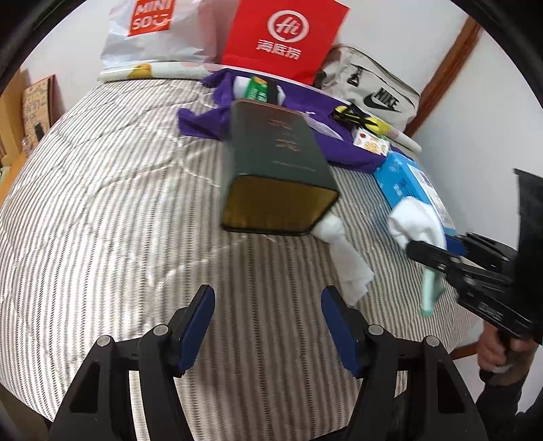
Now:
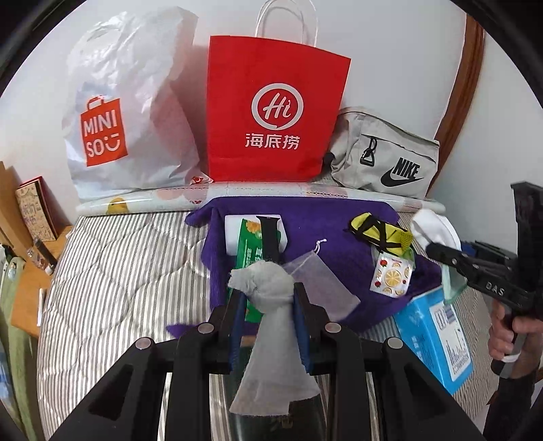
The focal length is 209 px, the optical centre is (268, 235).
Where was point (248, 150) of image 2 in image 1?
[257, 53]
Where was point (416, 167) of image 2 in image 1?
[396, 101]
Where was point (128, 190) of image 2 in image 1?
[155, 60]
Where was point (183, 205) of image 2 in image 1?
[200, 72]
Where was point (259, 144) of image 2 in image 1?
[267, 49]
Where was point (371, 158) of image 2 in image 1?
[356, 81]
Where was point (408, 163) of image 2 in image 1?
[388, 94]
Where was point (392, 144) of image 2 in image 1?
[375, 76]
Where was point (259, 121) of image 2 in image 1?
[271, 32]
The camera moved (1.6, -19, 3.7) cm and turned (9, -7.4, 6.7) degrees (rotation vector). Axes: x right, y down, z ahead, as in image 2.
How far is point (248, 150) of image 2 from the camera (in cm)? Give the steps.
In image 1: (257, 53)
Lens distortion: too large to triangulate
Estimated depth ≈ 34.5 cm
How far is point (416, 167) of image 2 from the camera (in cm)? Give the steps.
In image 1: (396, 101)
Lens distortion: too large to triangulate
Estimated depth ≈ 38.2 cm
